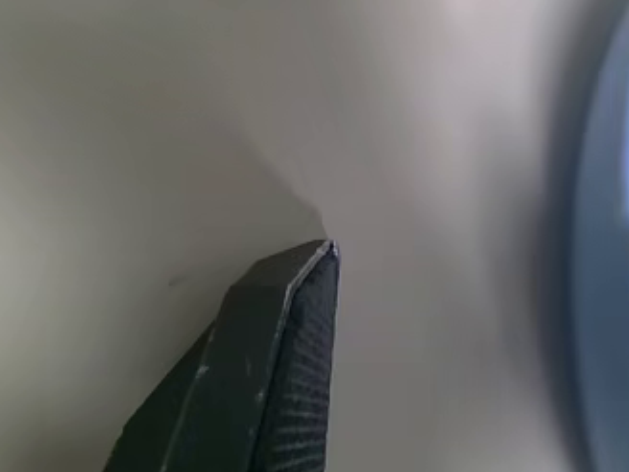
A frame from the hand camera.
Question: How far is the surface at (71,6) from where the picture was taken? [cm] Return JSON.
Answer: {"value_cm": 9.6}

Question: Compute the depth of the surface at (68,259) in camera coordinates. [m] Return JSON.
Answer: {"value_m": 0.092}

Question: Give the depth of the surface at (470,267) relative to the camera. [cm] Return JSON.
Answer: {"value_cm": 12.3}

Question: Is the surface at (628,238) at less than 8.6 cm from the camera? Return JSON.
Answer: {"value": false}

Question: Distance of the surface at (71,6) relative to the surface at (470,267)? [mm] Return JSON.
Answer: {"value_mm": 70}

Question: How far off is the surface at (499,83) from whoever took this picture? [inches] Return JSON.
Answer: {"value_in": 5.3}

